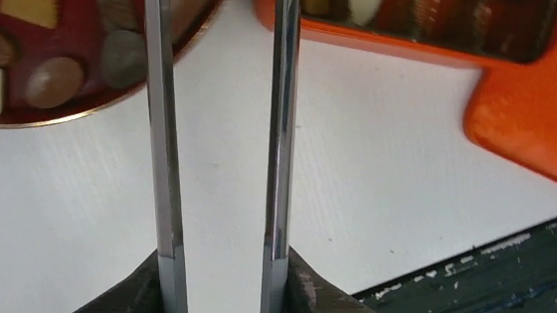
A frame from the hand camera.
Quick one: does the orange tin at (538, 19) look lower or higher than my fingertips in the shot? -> In the shot, the orange tin at (538, 19) appears higher than the fingertips.
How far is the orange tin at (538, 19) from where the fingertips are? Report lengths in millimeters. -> 261mm from the fingertips.
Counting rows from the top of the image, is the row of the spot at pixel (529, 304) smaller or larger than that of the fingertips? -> The row number is larger for the spot at pixel (529, 304).
